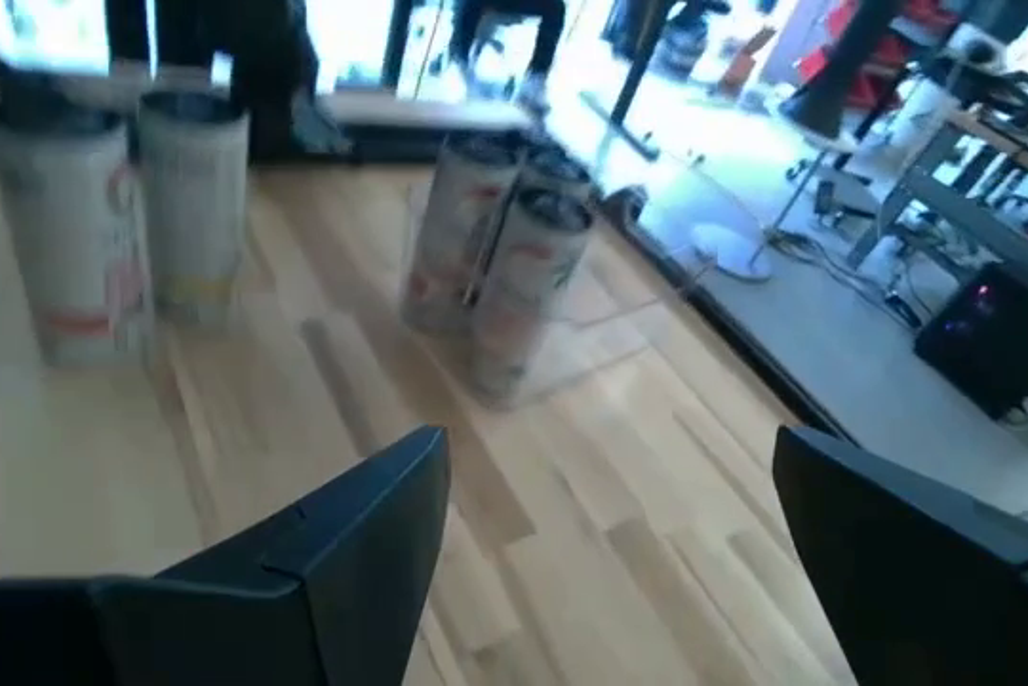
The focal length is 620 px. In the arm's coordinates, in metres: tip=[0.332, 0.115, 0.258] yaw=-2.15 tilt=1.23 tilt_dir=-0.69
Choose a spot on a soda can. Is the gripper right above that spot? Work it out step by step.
Soda can: at (65, 180)
Where the gripper would land: below the picture
Gap right in the picture ~ -0.230 m
Gap up in the picture ~ 0.209 m
Picture right, in the arm's axes = (cos(yaw), sin(yaw)) = (cos(-2.15), sin(-2.15)) = (-0.547, -0.837)
Picture up, in the arm's axes = (-sin(yaw), cos(yaw)) = (0.837, -0.547)
Move = gap right * picture right + gap up * picture up = -0.230 * (-0.547, -0.837) + 0.209 * (0.837, -0.547) = (0.301, 0.078) m
Target = tip + move = (0.332, 0.115) + (0.301, 0.078) = (0.633, 0.193) m
Length of the move = sqrt(0.301**2 + 0.078**2) = 0.311 m
Lined up (within 0.02 m)? 0.311 >= 0.02, so no
